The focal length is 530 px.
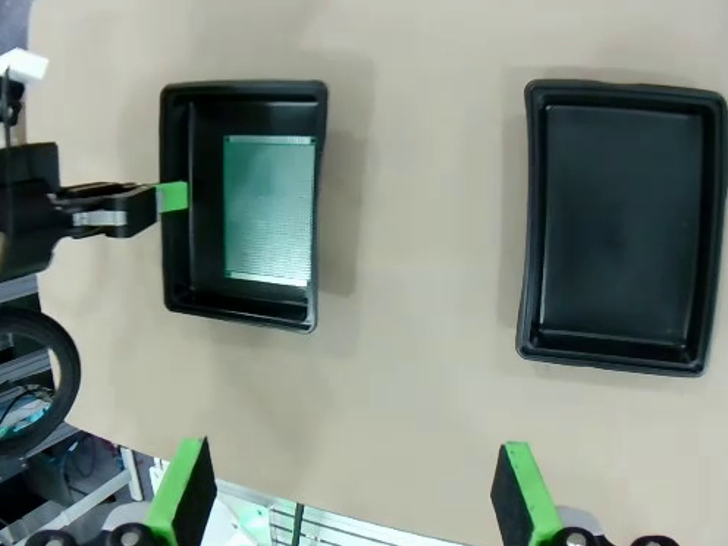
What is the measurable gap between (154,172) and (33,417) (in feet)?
6.223

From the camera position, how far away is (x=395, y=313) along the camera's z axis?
0.421m

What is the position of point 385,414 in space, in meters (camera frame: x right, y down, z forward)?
(0.019, 0.122, 0.441)

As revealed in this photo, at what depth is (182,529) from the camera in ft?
0.329

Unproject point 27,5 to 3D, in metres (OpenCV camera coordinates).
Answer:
(-1.417, -1.178, 1.712)

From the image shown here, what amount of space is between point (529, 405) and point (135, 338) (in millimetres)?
418

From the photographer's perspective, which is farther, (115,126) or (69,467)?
(69,467)

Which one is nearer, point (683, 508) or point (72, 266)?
point (683, 508)

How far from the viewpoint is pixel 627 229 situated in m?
0.338

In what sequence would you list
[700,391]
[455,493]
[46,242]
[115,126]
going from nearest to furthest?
[46,242] < [700,391] < [455,493] < [115,126]

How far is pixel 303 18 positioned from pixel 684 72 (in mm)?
300

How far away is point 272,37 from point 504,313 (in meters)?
0.298

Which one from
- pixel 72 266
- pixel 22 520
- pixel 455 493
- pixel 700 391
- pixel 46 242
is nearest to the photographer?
pixel 46 242

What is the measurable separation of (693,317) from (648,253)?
5.7 centimetres

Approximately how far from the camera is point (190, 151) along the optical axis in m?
0.415

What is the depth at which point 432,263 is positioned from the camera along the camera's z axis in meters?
0.401

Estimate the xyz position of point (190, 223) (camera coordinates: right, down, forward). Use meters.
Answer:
(-0.149, -0.043, 0.433)

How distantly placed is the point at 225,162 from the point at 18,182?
181 millimetres

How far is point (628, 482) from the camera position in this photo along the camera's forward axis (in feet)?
1.198

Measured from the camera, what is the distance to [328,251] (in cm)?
43.4

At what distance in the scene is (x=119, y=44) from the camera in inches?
19.09

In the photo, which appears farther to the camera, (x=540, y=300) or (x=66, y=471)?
(x=66, y=471)

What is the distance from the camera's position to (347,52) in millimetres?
395
